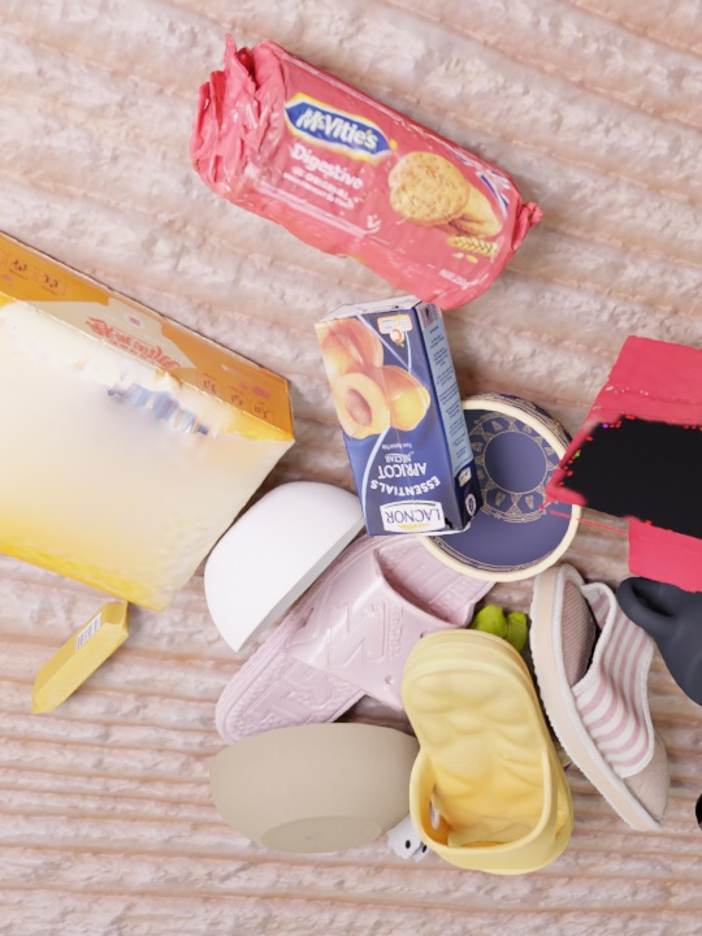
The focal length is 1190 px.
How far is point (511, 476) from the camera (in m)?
0.685
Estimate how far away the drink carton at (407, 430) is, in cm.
66.3
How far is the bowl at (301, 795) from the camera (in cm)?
82.4
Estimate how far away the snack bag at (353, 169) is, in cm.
59.3
